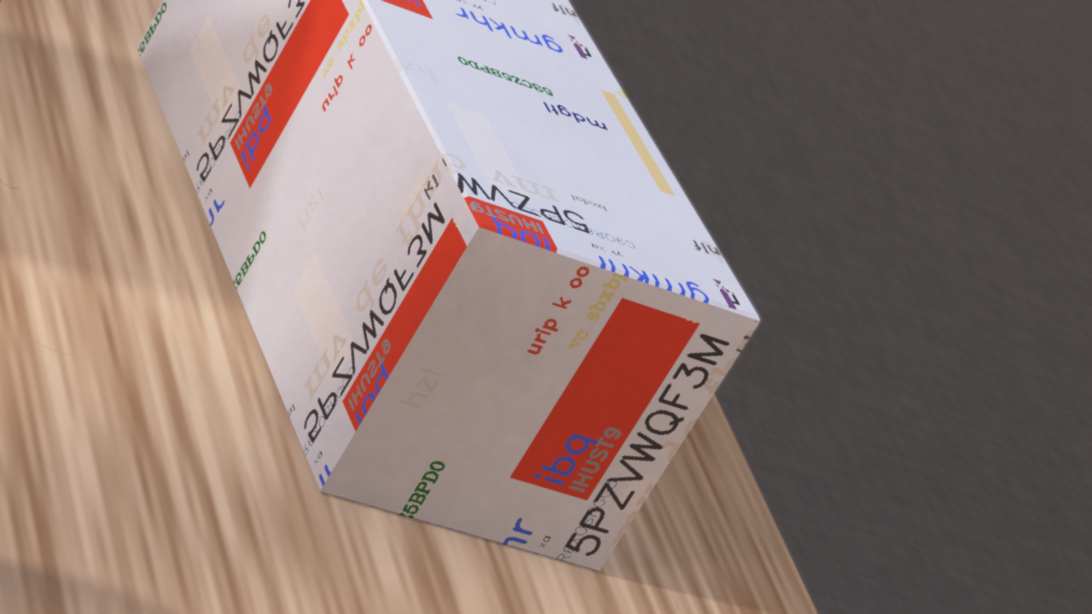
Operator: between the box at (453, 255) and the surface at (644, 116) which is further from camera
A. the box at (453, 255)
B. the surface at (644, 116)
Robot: B
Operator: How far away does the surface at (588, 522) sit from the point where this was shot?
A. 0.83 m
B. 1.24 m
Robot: A
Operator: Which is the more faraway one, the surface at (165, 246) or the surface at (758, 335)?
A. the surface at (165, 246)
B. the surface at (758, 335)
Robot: B
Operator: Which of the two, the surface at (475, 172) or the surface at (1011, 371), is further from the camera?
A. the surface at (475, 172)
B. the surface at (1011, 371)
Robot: B
